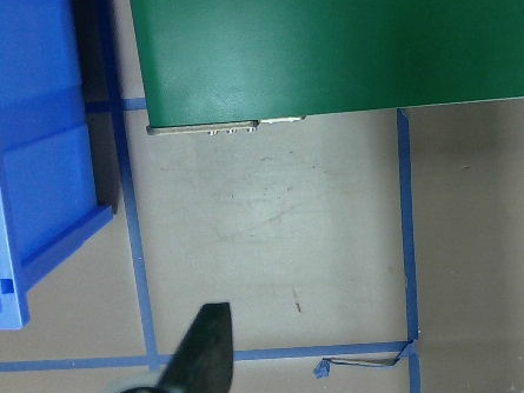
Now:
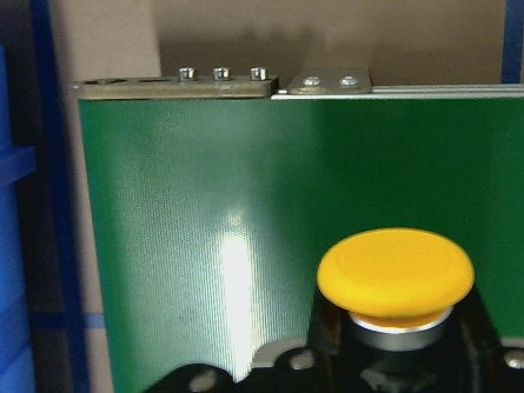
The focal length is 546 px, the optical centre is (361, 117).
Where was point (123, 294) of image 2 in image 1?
[149, 34]
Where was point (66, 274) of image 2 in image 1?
[108, 72]
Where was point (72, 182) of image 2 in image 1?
[110, 5]
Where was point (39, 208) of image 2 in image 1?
[88, 25]
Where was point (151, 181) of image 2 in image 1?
out of view
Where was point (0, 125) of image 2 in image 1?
out of view
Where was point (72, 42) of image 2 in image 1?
out of view
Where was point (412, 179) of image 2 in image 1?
out of view
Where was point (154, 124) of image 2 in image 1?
out of view
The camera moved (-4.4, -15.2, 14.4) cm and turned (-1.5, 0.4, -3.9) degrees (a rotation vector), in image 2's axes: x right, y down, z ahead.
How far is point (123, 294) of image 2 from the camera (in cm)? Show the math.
In image 1: (149, 34)
Lens distortion: small
Corrected for the turn = (149, 34) rotated by (1.5, -0.4, 3.9) degrees = (150, 5)
Parallax in y = 5 - 294 = -289 px
Pixels from centre = 5 - 117 = -112 px
Depth = (focal length * move down - pixels from centre * move ahead) / parallax = (546 * (-15.2) - (-112) * 14.4) / (-289) = (-8299.2 - (-1612.8)) / (-289) = -6686.4 / (-289) = 23.1 cm
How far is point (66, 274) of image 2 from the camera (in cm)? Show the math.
In image 1: (108, 72)
Lens distortion: small
Corrected for the turn = (108, 72) rotated by (1.5, -0.4, 3.9) degrees = (107, 40)
Parallax in y = 40 - 274 = -234 px
Pixels from centre = 40 - 117 = -77 px
Depth = (focal length * move down - pixels from centre * move ahead) / parallax = (546 * (-15.2) - (-77) * 14.4) / (-234) = (-8299.2 - (-1108.8)) / (-234) = -7190.4 / (-234) = 30.7 cm
